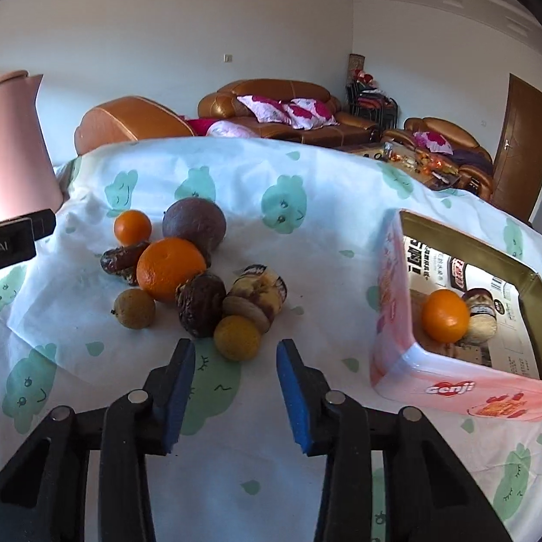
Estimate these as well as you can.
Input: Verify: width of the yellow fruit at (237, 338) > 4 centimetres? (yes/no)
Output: No.
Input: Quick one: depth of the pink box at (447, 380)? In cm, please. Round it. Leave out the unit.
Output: 10
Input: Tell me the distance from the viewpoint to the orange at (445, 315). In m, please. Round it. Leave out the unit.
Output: 0.13
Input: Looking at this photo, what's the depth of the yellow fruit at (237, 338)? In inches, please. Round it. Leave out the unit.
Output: 6
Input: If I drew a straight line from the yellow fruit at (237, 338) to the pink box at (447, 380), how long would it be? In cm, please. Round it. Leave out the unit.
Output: 12
